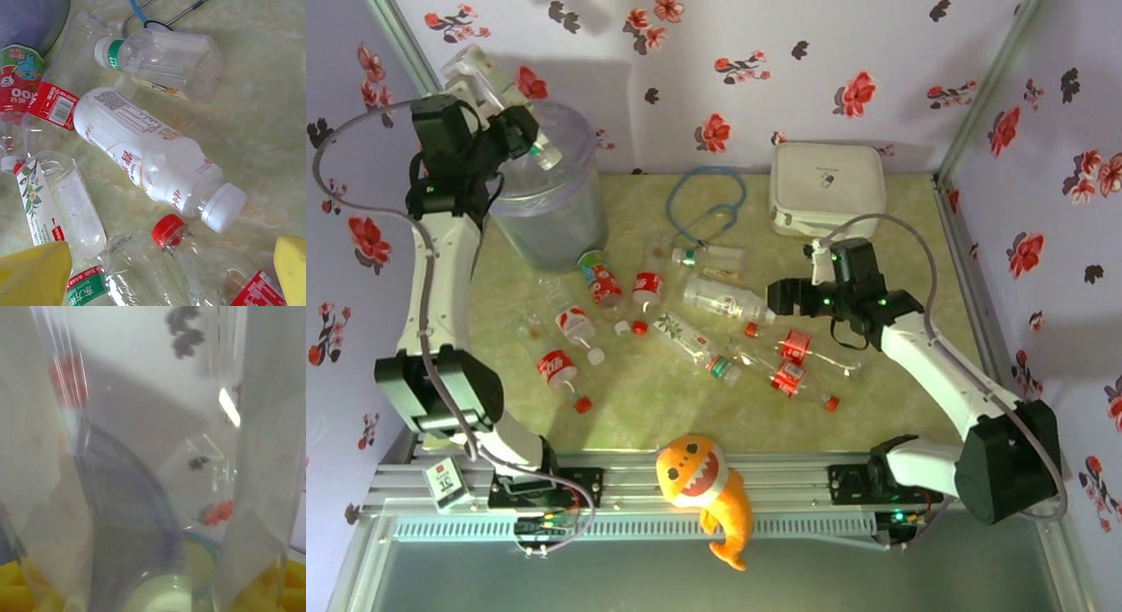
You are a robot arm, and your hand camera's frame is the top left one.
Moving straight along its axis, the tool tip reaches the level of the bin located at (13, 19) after 36.3cm.
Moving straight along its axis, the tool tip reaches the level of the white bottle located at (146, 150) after 13.1cm.
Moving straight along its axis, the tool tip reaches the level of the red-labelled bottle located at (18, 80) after 31.3cm.
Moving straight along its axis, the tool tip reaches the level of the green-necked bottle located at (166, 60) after 20.3cm.
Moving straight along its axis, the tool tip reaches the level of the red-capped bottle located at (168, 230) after 9.7cm.
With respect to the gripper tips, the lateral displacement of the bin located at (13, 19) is 24.0cm to the left.
